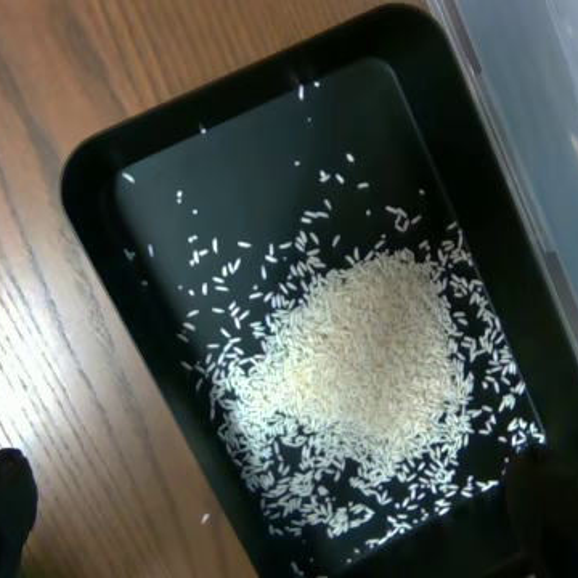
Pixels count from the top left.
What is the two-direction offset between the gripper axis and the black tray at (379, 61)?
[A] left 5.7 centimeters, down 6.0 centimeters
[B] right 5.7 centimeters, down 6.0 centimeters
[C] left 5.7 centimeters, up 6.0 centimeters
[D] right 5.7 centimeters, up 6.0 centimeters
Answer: D
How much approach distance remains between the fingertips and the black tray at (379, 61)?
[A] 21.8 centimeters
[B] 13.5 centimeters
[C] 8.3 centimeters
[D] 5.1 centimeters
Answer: A
